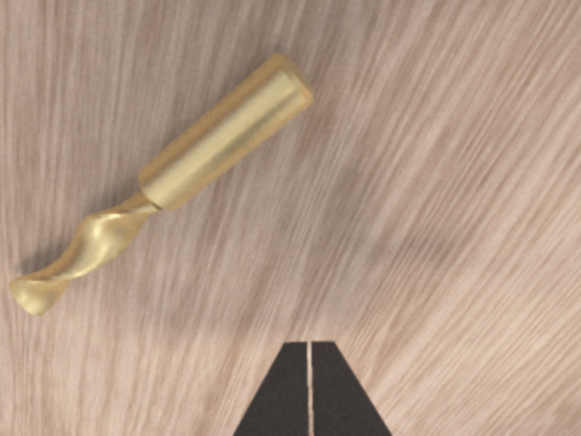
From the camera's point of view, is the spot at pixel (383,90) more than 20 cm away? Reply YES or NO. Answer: NO
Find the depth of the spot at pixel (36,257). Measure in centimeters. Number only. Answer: 11.4
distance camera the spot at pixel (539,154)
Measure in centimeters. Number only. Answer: 10.0
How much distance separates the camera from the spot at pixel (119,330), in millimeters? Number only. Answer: 129
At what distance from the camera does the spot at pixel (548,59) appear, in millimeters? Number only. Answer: 88
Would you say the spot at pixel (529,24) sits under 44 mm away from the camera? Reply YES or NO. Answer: NO
